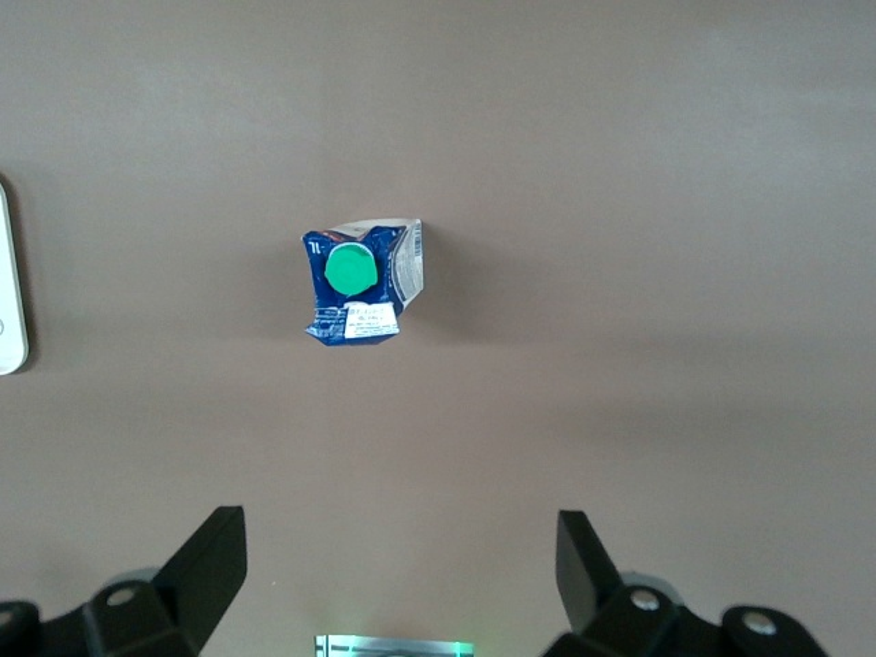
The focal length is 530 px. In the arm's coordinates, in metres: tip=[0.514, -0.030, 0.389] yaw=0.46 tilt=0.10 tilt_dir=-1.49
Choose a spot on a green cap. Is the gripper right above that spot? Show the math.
Green cap: pixel (351, 267)
Where the gripper would land: (441, 308)
Offset right in the picture ≈ -0.053 m
Offset up in the picture ≈ 0.061 m
Picture right, in the arm's axes = (cos(yaw), sin(yaw)) = (cos(0.46), sin(0.46)) = (0.896, 0.444)
Picture up, in the arm's axes = (-sin(yaw), cos(yaw)) = (-0.444, 0.896)
Move = offset right × picture right + offset up × picture up = -0.053 × (0.896, 0.444) + 0.061 × (-0.444, 0.896) = (-0.075, 0.031) m
Target = tip + move = (0.514, -0.030) + (-0.075, 0.031) = (0.439, 0.001) m
Distance to move = √((-0.075)² + 0.031²) = 0.081 m
Lined up (within 0.02 m)? 0.081 ≥ 0.02, so no
